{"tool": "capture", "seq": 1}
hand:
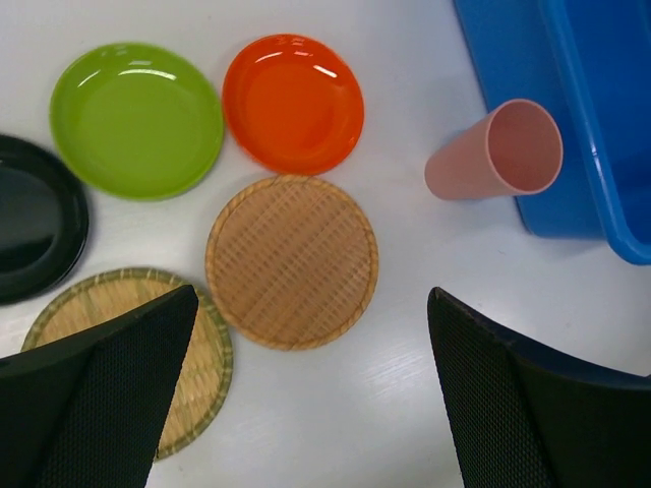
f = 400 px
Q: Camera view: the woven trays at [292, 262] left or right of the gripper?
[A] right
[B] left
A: B
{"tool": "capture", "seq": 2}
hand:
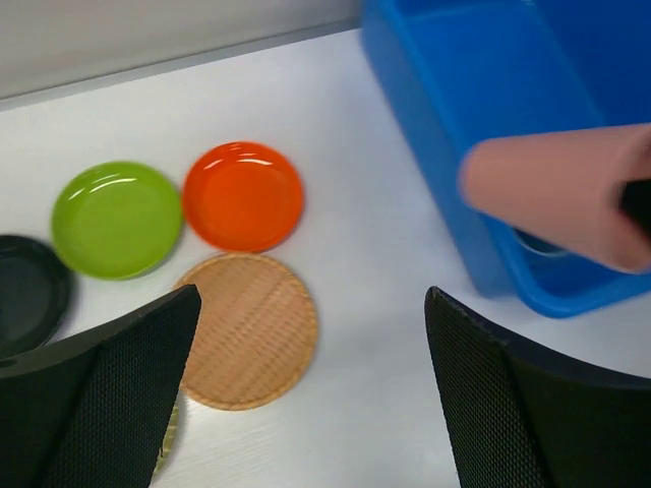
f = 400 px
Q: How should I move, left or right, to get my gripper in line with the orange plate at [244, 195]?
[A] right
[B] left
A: B
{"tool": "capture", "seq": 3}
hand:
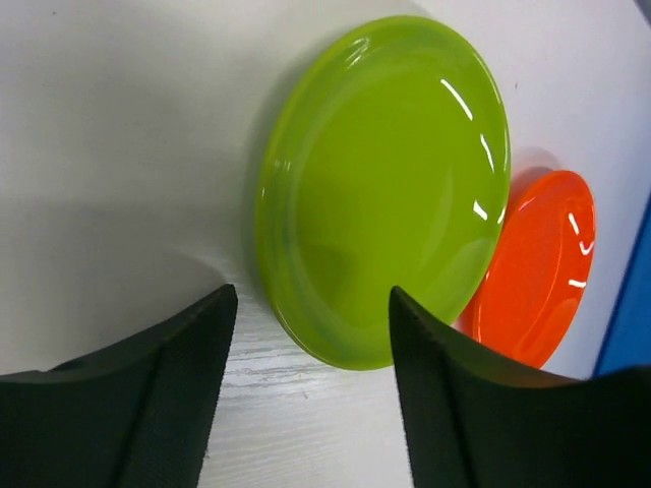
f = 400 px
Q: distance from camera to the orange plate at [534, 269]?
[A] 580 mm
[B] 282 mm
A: B
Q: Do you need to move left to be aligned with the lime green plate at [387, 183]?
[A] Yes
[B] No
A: B
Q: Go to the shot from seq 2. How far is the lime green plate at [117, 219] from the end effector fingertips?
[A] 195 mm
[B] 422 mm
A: B
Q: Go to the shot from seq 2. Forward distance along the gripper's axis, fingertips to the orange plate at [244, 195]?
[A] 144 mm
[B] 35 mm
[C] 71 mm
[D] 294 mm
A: D
